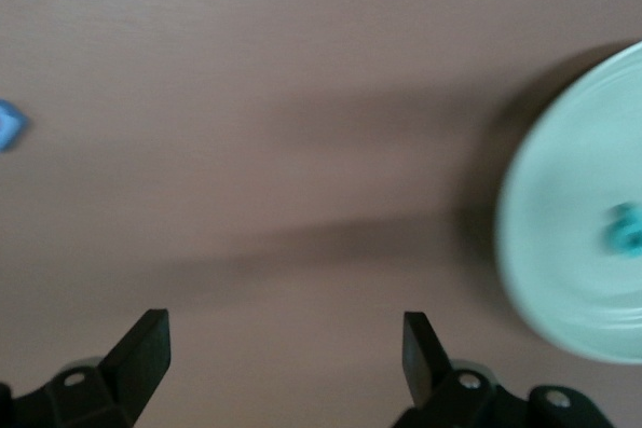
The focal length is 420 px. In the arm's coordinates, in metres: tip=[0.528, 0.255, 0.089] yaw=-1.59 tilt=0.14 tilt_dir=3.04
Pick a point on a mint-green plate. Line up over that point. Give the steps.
Mint-green plate: pixel (587, 292)
Spot straight below the gripper: (300, 229)
Error right in the image ≈ 0.180 m
Error up in the image ≈ -0.043 m
Image right, in the arm's axes = (cos(yaw), sin(yaw)) = (cos(-1.59), sin(-1.59)) = (-0.019, -1.000)
Image up, in the arm's axes = (-sin(yaw), cos(yaw)) = (1.000, -0.019)
Move = error right × image right + error up × image up = 0.180 × (-0.019, -1.000) + (-0.043) × (1.000, -0.019) = (-0.046, -0.179) m
New position = tip + move = (0.528, 0.255) + (-0.046, -0.179) = (0.482, 0.076) m
Distance to move = √((-0.046)² + (-0.179)²) = 0.185 m
Lined up to begin with (within 0.02 m)? 0.185 ≥ 0.02, so no
